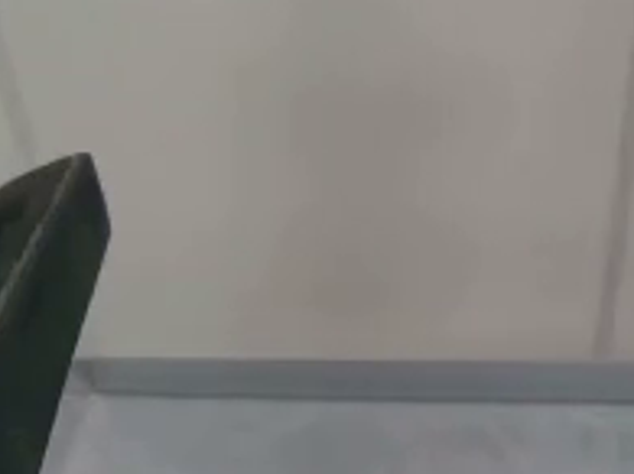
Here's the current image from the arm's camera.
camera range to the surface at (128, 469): 87.9 cm.
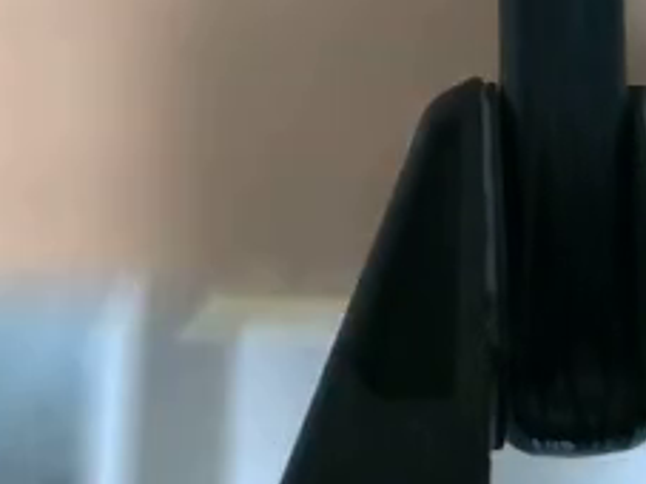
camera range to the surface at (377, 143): 17.5 cm.
